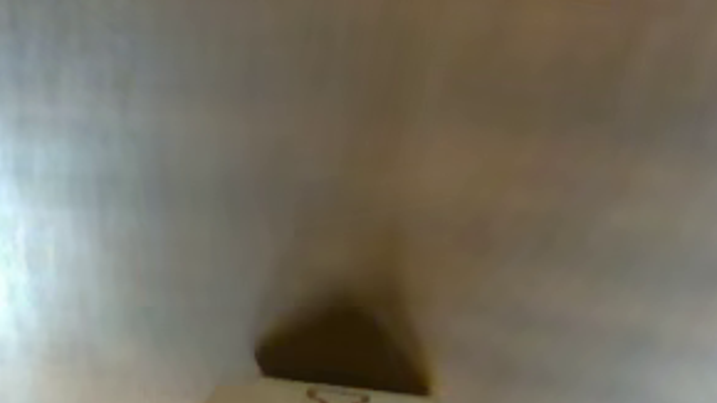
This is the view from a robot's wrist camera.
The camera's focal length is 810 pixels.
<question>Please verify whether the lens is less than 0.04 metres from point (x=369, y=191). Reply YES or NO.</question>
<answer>NO</answer>
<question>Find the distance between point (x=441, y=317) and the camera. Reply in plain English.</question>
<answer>By my estimate, point (x=441, y=317) is 0.105 metres from the camera.</answer>
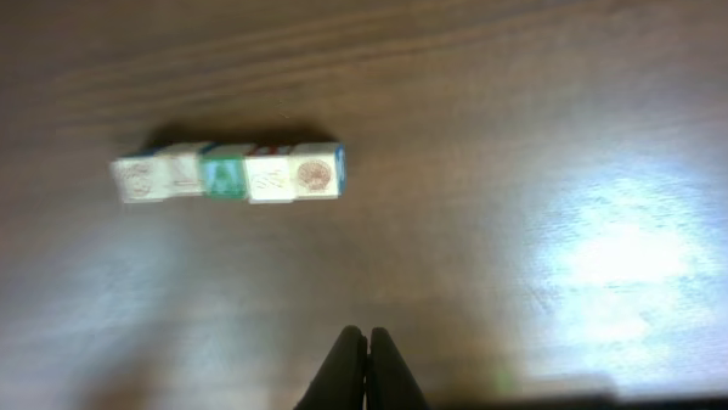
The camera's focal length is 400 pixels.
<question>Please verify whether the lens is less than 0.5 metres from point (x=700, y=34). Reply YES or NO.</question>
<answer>YES</answer>
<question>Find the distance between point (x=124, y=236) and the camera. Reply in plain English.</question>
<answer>By my estimate, point (x=124, y=236) is 0.327 metres from the camera.</answer>
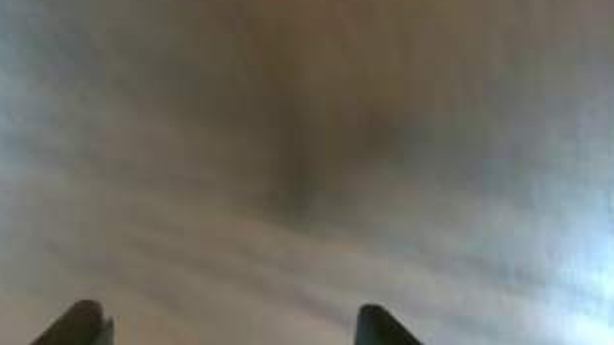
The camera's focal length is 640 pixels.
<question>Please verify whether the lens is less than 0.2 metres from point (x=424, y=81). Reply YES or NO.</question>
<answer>YES</answer>
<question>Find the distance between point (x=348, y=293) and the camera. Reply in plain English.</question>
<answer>By my estimate, point (x=348, y=293) is 0.120 metres from the camera.</answer>
